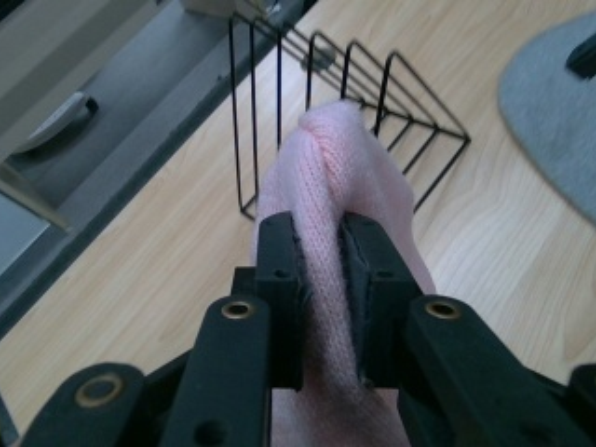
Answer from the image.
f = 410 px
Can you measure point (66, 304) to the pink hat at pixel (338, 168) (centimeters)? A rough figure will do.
Approx. 46 cm
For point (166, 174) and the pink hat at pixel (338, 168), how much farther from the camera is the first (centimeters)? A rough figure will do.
Approx. 41 cm
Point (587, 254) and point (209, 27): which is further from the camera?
Point (209, 27)
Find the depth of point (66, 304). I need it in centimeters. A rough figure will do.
Approx. 46 cm
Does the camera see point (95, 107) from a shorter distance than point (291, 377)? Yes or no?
No
